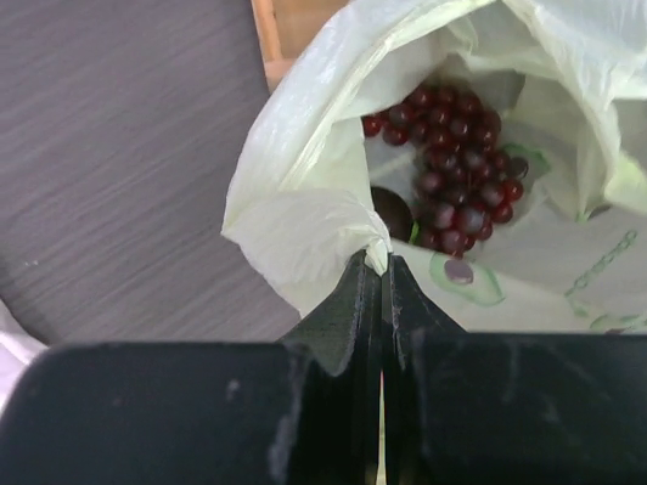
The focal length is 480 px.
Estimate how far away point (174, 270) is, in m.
0.387
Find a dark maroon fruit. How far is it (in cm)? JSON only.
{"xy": [390, 207], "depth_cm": 38.6}
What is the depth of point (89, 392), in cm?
3.2
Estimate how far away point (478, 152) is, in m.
0.382
